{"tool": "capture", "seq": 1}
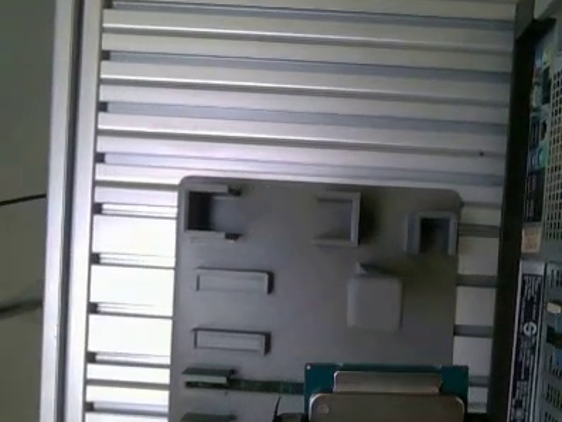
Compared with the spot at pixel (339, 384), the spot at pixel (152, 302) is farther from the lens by 29.9 cm.
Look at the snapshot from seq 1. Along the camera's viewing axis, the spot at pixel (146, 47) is 46.2 cm out.
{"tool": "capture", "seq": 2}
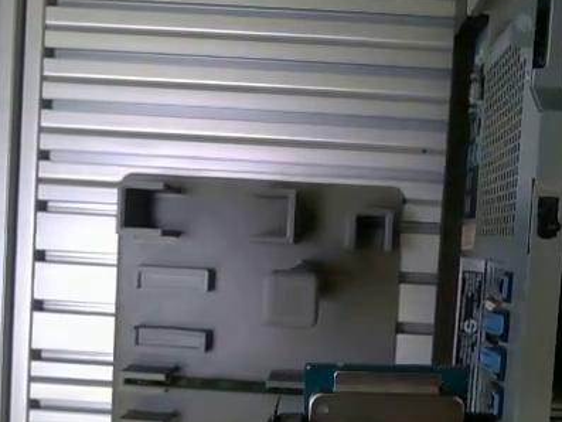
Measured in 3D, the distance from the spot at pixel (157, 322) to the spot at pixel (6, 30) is 25.8 cm.
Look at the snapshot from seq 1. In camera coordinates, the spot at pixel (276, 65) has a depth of 44.9 cm.
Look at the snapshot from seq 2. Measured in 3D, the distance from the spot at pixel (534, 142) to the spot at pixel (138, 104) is 31.0 cm.
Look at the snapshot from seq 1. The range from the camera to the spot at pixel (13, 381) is 132.9 cm.
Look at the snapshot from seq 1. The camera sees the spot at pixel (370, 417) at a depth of 14.8 cm.
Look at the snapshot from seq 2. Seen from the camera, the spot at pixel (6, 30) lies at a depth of 47.4 cm.
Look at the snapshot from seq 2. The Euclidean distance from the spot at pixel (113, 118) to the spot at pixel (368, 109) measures 19.9 cm.
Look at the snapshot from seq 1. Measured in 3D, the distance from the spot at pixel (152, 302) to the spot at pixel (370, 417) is 32.8 cm.
